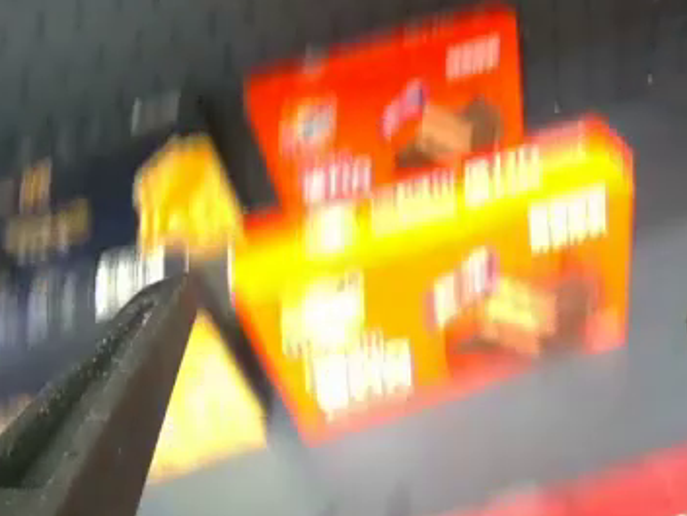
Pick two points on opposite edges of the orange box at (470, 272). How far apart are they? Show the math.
Actual size ≈ 17.5 cm
Edge pixels: (252, 340), (632, 223)
Apparent size = √((632 − 252)² + (340 − 223)²) = 398 px
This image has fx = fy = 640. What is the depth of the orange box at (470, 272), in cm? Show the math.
Distance = focal length × actual size / apparent size = 640 × 17.5 / 398 = 28.1 cm
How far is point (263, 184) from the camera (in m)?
0.481
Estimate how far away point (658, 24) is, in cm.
46.0
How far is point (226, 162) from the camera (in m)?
0.446
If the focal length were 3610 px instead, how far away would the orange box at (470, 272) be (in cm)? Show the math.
Distance = focal length × actual size / apparent size = 3610 × 17.5 / 398 = 158.7 cm
